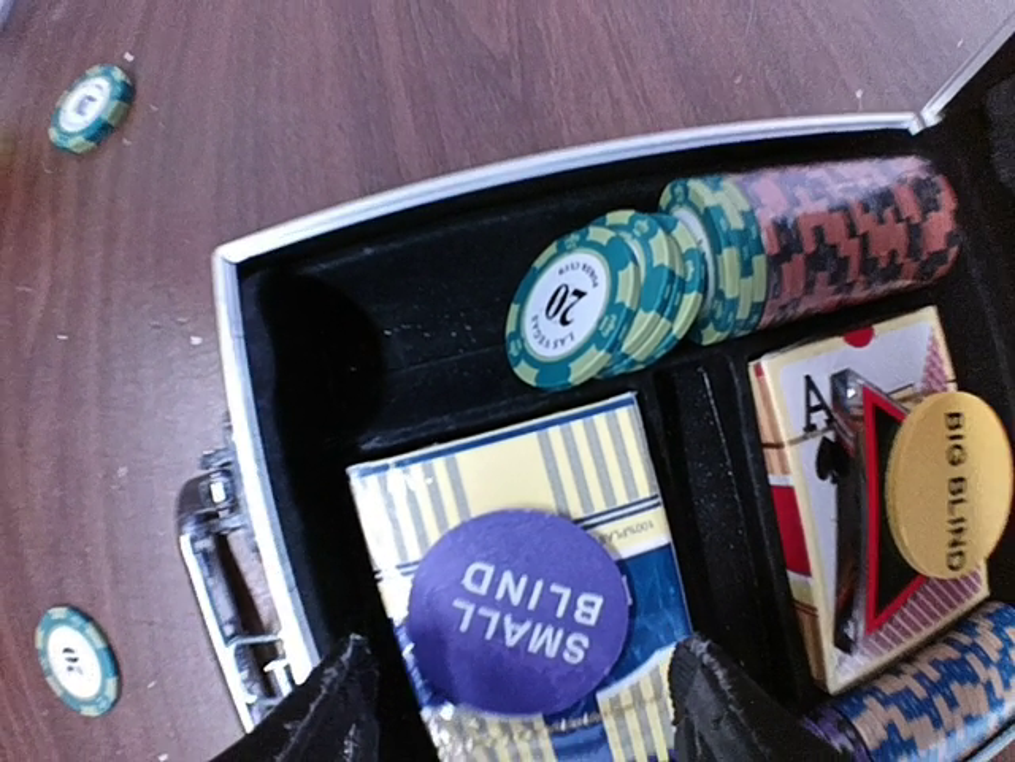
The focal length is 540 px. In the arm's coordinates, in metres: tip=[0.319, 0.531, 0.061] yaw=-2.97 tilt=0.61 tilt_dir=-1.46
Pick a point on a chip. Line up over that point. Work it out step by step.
Chip: at (92, 683)
Going straight down, the gripper lands at: (521, 647)
Offset right in the image ≈ -0.144 m
Offset up in the image ≈ -0.041 m
Image right, in the arm's axes = (cos(yaw), sin(yaw)) = (cos(-2.97), sin(-2.97)) = (-0.985, -0.171)
Image up, in the arm's axes = (-sin(yaw), cos(yaw)) = (0.171, -0.985)
Move = offset right × image right + offset up × image up = -0.144 × (-0.985, -0.171) + (-0.041) × (0.171, -0.985) = (0.135, 0.065) m
New position = tip + move = (0.319, 0.531) + (0.135, 0.065) = (0.454, 0.596) m
Distance to move = √(0.135² + 0.065²) = 0.150 m
Lined up already (within 0.02 m)? 0.150 ≥ 0.02, so no
